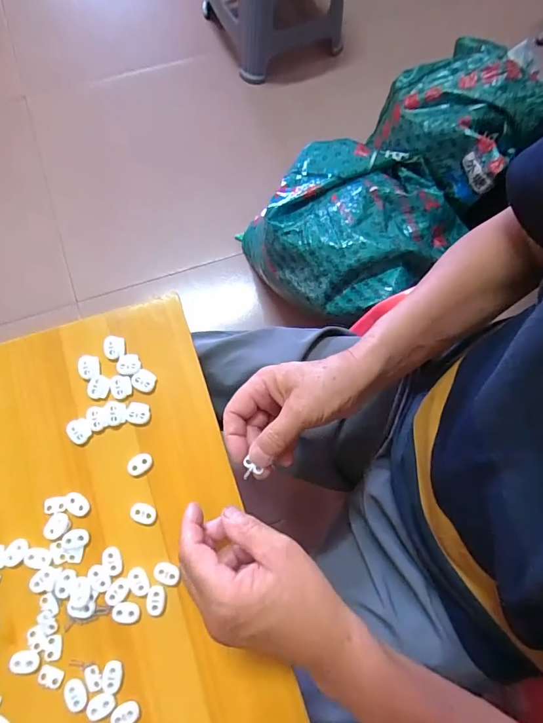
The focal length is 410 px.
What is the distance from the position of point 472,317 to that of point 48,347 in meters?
0.401

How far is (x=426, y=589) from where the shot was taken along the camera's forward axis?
0.427 metres

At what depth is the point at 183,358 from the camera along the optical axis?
1.315ft

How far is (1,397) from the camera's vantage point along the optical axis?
0.382 metres

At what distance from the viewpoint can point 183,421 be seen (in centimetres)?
38.8

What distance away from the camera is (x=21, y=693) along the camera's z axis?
1.093 ft

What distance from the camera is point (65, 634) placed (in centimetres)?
34.3

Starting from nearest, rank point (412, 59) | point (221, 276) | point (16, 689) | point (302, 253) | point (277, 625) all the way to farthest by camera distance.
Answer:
point (277, 625) < point (16, 689) < point (302, 253) < point (221, 276) < point (412, 59)

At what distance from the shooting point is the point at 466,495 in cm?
33.0

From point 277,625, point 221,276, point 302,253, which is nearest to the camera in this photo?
point 277,625

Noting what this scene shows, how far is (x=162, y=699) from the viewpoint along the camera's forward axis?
13.22 inches

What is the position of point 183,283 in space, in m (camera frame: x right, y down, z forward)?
(-0.220, -0.197, 1.024)

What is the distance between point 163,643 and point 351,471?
289 millimetres

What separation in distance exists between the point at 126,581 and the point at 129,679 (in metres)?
0.075

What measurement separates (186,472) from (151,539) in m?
0.064

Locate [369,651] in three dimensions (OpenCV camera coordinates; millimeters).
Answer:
(65, 193, 271)

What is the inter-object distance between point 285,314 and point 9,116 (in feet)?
2.785

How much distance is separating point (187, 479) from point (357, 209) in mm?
539

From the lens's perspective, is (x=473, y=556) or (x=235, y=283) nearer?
(x=473, y=556)

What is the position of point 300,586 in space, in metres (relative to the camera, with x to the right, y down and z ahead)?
(0.020, 0.154, 0.279)

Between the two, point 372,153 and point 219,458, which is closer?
point 219,458

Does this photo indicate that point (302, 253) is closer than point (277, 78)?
Yes

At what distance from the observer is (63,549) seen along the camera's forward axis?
13.94 inches
